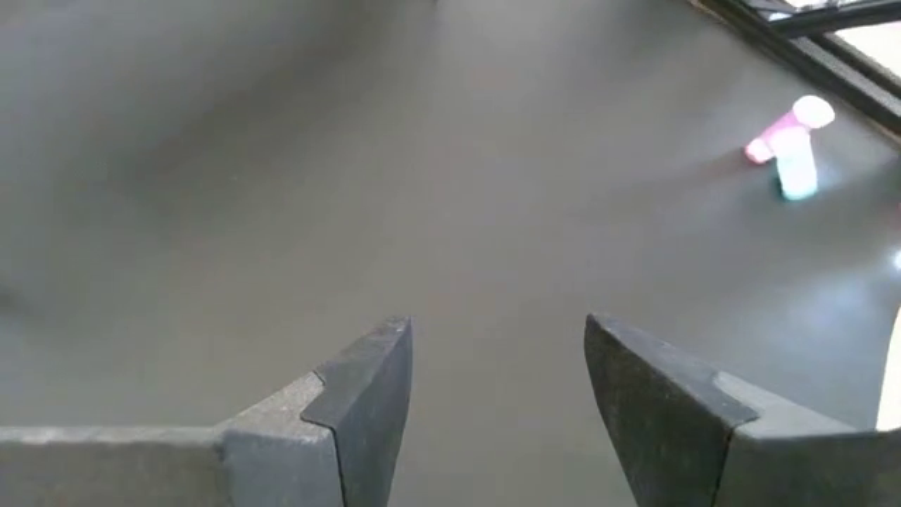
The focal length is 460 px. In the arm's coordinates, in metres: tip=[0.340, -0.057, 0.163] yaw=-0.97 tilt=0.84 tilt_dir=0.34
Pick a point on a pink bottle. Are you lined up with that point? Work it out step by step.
Pink bottle: pixel (784, 137)
Where the gripper would land if it went straight down: (388, 418)
Offset right in the image ≈ 0.323 m
Offset up in the image ≈ 0.236 m
Image right, in the arm's axes = (cos(yaw), sin(yaw)) = (cos(-0.97), sin(-0.97)) = (0.565, -0.825)
Image up, in the arm's axes = (-sin(yaw), cos(yaw)) = (0.825, 0.565)
Move = offset right * image right + offset up * image up = 0.323 * (0.565, -0.825) + 0.236 * (0.825, 0.565) = (0.377, -0.133) m
New position = tip + move = (0.340, -0.057) + (0.377, -0.133) = (0.717, -0.190) m
Length of the move = sqrt(0.377^2 + (-0.133)^2) = 0.400 m
Lined up (within 0.02 m)? 0.400 >= 0.02, so no
